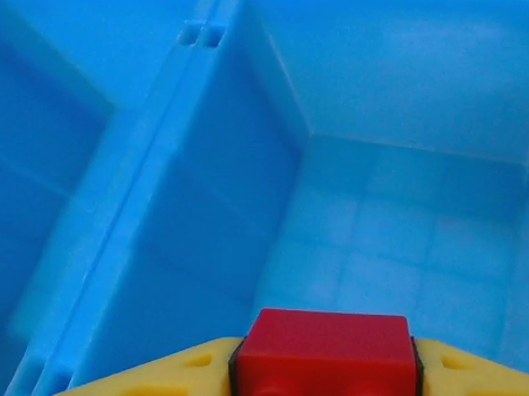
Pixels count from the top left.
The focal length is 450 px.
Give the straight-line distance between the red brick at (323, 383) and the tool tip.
1.8 cm
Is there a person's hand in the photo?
No, there is no person's hand in view.
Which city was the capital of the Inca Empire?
Cusco
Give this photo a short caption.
Gripper holding a red block over blue bins
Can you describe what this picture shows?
A red block sits between two yellow gripper fingers at the bottom of the view. Behind it are blue plastic bins side by side, and the part of the bin floor that can be seen looks empty.
